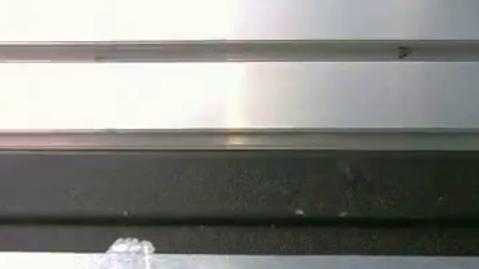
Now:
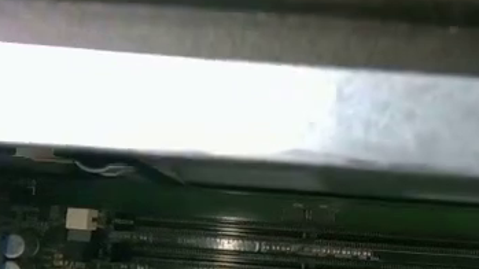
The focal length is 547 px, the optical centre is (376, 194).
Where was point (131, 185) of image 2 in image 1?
hidden
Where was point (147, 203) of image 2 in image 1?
hidden
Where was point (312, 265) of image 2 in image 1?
out of view
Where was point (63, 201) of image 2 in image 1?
hidden
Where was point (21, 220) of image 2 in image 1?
out of view
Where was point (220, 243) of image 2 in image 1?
out of view
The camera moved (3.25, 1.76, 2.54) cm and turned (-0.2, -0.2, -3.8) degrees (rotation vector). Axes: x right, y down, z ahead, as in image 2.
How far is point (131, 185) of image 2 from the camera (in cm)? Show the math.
Same point in image 1: hidden, so can't triangulate
Estimated depth ≈ 18.3 cm
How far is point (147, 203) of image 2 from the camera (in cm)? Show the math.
Same point in image 1: hidden, so can't triangulate
Estimated depth ≈ 18.3 cm
